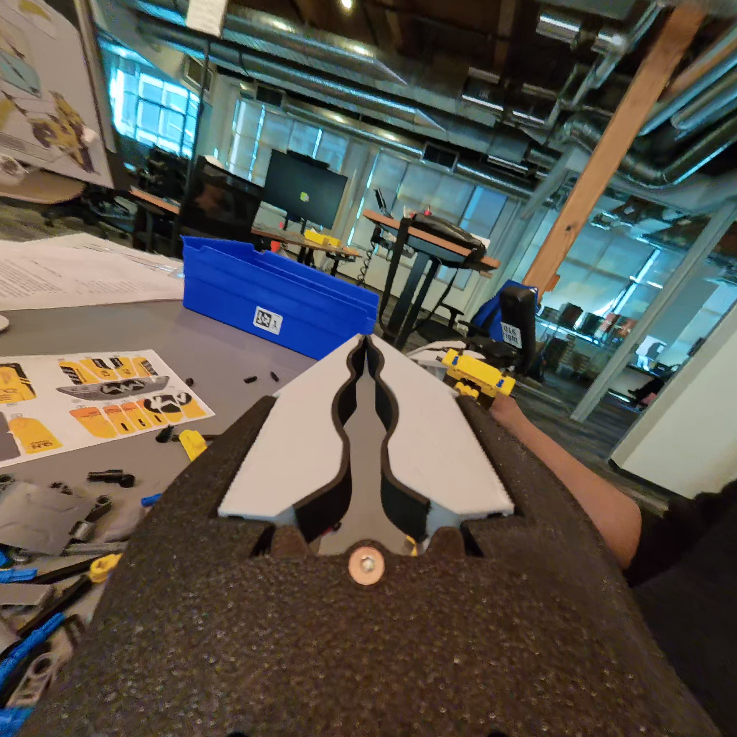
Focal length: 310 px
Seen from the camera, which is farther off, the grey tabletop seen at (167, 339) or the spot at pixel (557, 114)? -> The spot at pixel (557, 114).
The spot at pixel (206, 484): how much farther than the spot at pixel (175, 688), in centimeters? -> Around 3.0 cm.
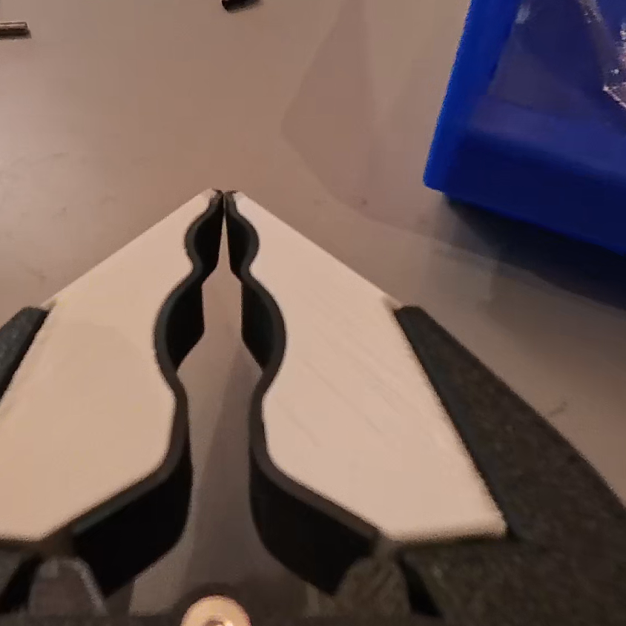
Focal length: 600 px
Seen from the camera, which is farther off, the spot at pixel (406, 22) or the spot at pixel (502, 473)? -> The spot at pixel (406, 22).
